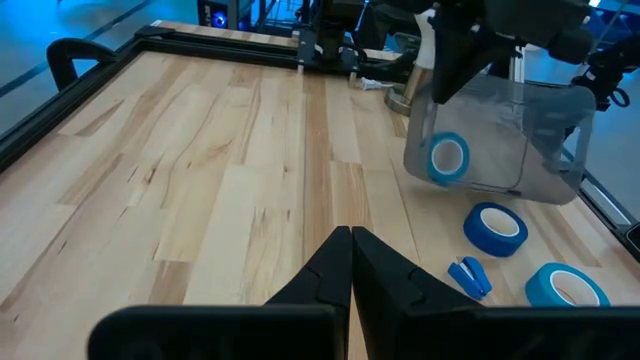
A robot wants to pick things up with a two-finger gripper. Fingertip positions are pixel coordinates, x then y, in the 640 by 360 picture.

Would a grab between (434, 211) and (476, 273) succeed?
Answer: No

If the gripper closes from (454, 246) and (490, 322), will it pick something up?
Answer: Yes

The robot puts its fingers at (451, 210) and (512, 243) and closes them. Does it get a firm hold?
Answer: No

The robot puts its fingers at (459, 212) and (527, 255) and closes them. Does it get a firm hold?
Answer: Yes

